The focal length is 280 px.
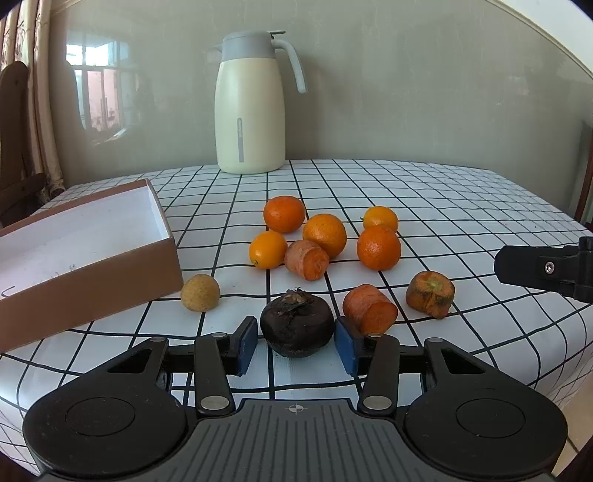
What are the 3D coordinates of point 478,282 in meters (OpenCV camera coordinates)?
(0.163, 0.023, 0.210)

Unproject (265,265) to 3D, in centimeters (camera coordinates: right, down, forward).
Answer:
(-2.5, 0.7, 22.2)

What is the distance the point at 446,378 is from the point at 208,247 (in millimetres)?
237

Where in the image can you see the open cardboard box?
(111, 285)

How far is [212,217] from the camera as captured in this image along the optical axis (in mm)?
322

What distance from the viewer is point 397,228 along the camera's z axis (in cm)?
29.8

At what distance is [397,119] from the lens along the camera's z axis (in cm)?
56.5

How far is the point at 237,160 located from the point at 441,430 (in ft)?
1.571

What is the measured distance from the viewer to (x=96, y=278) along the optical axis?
15.7cm

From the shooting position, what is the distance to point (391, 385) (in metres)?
0.068

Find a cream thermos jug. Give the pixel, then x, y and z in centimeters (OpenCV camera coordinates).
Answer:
(251, 107), at (-7.6, -25.1, 41.4)

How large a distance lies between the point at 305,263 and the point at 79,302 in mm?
174

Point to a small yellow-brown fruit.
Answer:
[199,292]

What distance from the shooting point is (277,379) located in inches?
5.57

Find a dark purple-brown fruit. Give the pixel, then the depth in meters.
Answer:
(296,324), 0.145 meters

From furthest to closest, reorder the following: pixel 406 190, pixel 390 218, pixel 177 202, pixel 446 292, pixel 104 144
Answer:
pixel 104 144
pixel 406 190
pixel 177 202
pixel 390 218
pixel 446 292

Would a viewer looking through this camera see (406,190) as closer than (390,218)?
No

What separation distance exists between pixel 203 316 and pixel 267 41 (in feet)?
1.492

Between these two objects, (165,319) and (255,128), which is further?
(255,128)

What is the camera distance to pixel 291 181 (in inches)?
17.31

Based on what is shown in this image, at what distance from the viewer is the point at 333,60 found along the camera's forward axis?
48.9 centimetres
